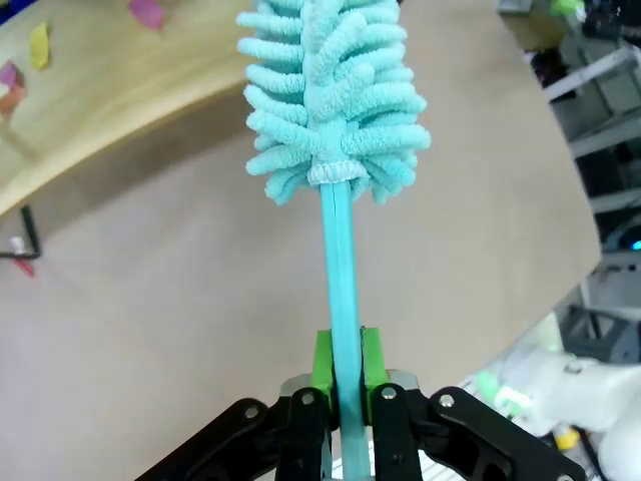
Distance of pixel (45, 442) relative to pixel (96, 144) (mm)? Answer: 403 millimeters
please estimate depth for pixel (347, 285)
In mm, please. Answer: 115 millimeters
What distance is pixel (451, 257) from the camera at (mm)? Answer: 466 millimeters
